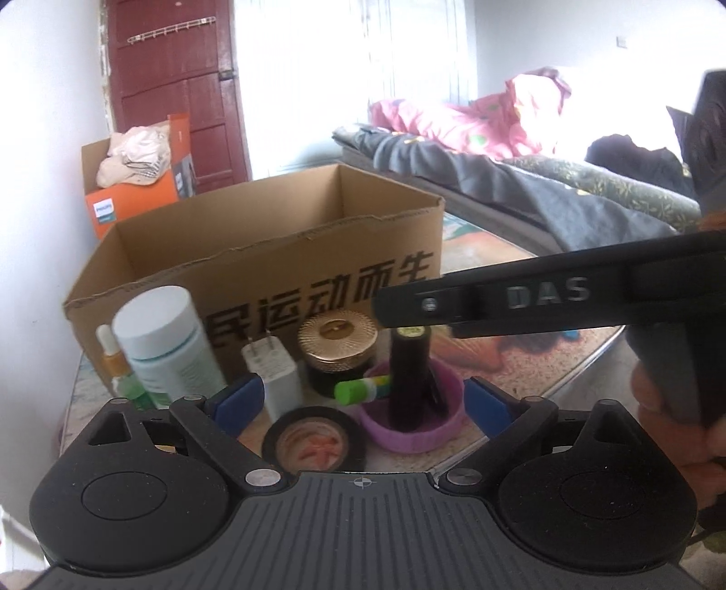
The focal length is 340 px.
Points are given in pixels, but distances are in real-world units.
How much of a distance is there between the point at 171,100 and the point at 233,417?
2092 mm

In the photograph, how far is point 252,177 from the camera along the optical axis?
1.92m

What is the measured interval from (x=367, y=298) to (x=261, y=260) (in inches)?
3.75

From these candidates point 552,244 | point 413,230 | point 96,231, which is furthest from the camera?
point 96,231

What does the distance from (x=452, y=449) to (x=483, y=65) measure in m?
2.83

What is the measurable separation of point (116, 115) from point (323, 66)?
1279mm

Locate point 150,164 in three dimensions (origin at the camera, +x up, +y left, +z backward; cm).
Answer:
(50.7, 80.4, -102.0)

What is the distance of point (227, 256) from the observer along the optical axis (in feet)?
0.65

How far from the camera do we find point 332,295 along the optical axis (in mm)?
255

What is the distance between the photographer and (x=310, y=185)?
1.346 feet

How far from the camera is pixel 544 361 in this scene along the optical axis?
25.2cm

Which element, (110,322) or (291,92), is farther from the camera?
(291,92)

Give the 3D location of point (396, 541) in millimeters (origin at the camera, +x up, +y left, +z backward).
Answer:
(-39, -5, -45)

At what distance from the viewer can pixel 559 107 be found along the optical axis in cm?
65.4

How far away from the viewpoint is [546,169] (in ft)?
1.68

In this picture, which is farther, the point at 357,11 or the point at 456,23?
the point at 456,23

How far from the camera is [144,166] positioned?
1019mm

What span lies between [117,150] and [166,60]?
785 mm

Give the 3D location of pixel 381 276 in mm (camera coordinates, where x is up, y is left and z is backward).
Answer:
(19, -13, -269)

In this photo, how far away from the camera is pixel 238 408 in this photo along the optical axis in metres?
0.11

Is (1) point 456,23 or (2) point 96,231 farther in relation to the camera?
(1) point 456,23

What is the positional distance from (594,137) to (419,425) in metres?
0.90

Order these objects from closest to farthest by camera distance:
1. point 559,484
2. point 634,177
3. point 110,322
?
1. point 559,484
2. point 110,322
3. point 634,177
